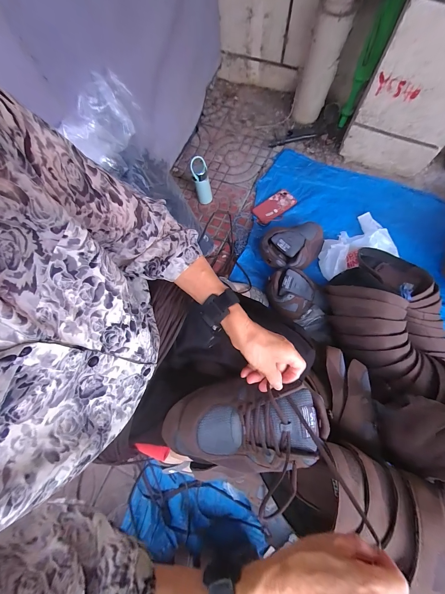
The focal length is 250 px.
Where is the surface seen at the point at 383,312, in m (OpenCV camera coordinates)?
(0.388, 0.036, 0.594)

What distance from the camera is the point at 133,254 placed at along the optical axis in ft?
1.076

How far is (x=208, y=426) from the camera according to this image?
1.118 feet

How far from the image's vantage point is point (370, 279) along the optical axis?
689 millimetres

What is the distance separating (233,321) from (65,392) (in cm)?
20.0

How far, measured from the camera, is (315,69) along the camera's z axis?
917mm

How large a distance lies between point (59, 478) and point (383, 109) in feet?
3.843

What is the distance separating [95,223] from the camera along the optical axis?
0.258 meters

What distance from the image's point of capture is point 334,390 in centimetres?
47.3

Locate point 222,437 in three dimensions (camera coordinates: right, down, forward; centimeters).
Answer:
(0.0, 19.5, 34.2)

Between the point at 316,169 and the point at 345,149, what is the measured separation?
0.125m

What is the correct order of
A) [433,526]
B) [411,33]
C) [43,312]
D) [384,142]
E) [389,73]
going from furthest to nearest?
[384,142] > [389,73] > [411,33] > [433,526] > [43,312]

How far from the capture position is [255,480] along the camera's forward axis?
1.697 ft

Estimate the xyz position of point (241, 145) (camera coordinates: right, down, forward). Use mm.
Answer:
(83, -658, 1069)

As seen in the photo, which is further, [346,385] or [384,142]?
[384,142]

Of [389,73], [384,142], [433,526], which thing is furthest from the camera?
[384,142]

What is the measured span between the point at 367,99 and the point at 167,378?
103.4 centimetres

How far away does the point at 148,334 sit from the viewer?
32.4 cm

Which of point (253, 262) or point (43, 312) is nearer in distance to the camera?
point (43, 312)

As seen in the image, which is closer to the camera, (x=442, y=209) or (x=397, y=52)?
(x=397, y=52)

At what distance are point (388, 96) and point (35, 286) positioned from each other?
106.7 cm

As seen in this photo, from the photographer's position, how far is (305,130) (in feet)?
3.341

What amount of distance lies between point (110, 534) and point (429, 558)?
37.3 cm
